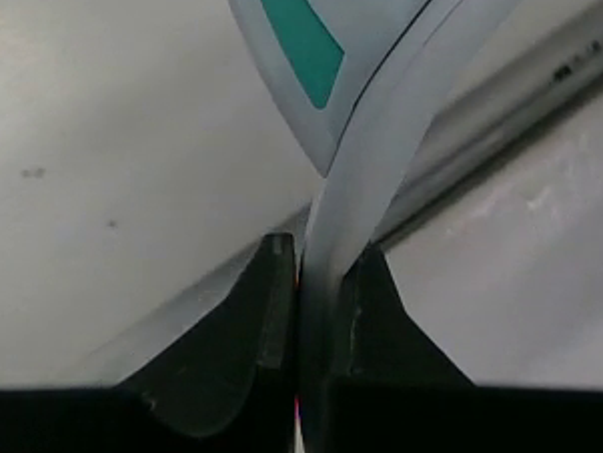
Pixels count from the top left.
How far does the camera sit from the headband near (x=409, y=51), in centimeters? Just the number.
12.0

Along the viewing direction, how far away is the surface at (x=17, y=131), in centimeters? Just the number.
34.5

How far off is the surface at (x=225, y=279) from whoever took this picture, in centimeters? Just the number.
38.2

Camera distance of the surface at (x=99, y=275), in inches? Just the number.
14.4

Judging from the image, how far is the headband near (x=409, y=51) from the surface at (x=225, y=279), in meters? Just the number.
0.272

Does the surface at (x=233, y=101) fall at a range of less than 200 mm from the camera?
no

